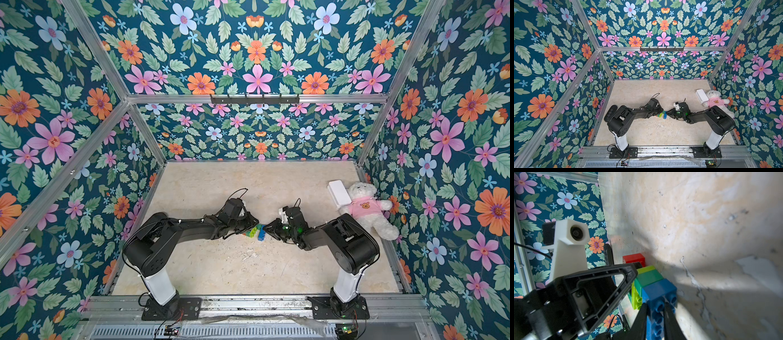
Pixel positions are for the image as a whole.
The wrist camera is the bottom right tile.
What vertical offset, in the gripper frame, lies between the blue brick at (658, 293) and the gripper's approach axis? (Unit: cm)
=> 1.6 cm up
Along the viewing direction, how far away is the blue brick at (658, 293)? (Unit: cm)
=> ~9.1 cm
Determine the left-right offset of the blue brick at (658, 293) from the fingertips. (Unit: cm)
=> 0.5 cm to the right
